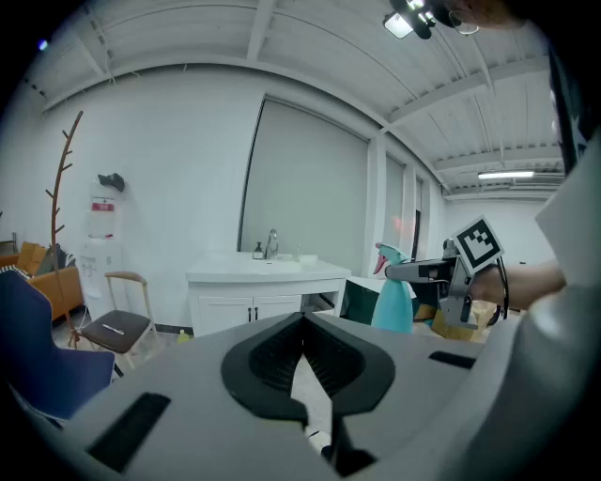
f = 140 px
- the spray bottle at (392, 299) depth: 0.21 m.
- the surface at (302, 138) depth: 1.40 m.
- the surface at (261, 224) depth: 1.30 m.
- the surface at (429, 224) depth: 2.31 m.
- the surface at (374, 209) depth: 1.70 m.
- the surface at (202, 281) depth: 0.57 m.
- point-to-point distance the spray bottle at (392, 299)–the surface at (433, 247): 3.46 m.
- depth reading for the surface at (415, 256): 2.49 m.
